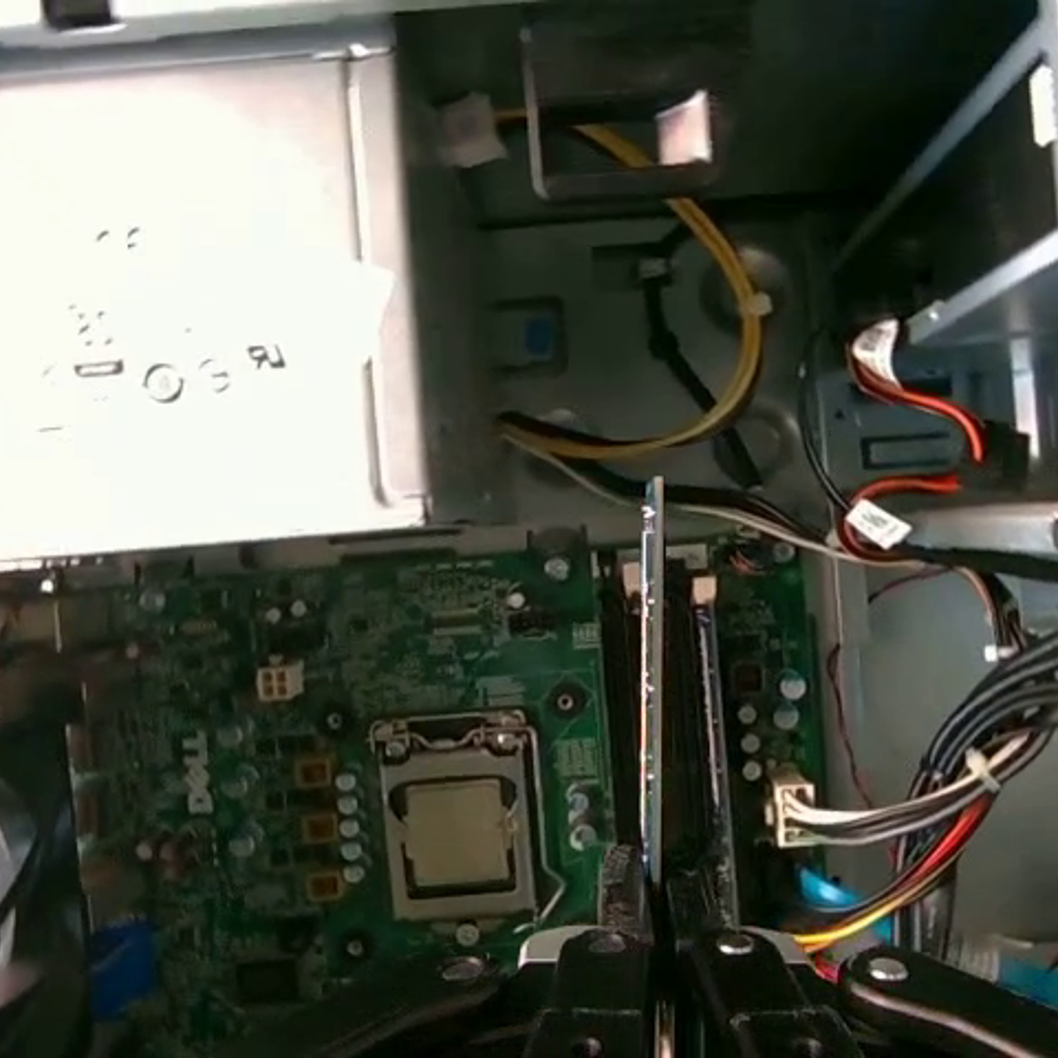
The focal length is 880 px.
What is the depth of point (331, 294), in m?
0.141
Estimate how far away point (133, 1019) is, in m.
0.285
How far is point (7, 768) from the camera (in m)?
0.219
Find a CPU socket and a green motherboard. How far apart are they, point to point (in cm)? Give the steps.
CPU socket: pixel (459, 776), depth ≈ 28.1 cm
Green motherboard: pixel (351, 754), depth ≈ 28.4 cm
Offset across the image ≈ 3.6 cm
Depth offset = 28.4 - 28.1 = 0.3 cm
Distance = √(offset across the image² + depth offset²) = √(3.6² + 0.3²) = 3.6 cm
